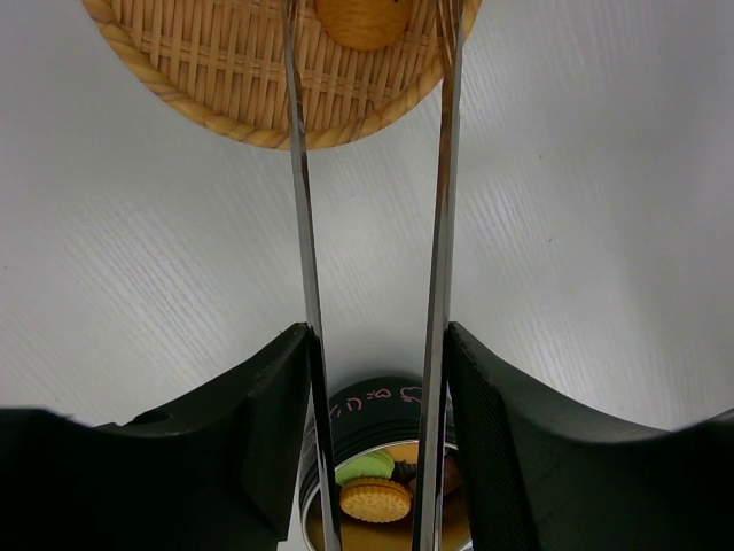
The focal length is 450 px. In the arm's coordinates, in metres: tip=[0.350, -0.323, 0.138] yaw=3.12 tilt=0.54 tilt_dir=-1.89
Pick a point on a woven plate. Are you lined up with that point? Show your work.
Woven plate: at (219, 69)
Spot straight below the gripper: (342, 238)
Gap right in the picture ≈ -0.055 m
Gap up in the picture ≈ 0.089 m
Picture right, in the arm's axes = (cos(yaw), sin(yaw)) = (cos(3.12), sin(3.12)) = (-1.000, 0.022)
Picture up, in the arm's axes = (-sin(yaw), cos(yaw)) = (-0.022, -1.000)
Move = gap right × picture right + gap up × picture up = -0.055 × (-1.000, 0.022) + 0.089 × (-0.022, -1.000) = (0.053, -0.090) m
Target = tip + move = (0.350, -0.323) + (0.053, -0.090) = (0.403, -0.413) m
Distance to move = √(0.053² + (-0.090)²) = 0.104 m
Lined up (within 0.02 m)? 0.104 ≥ 0.02, so no
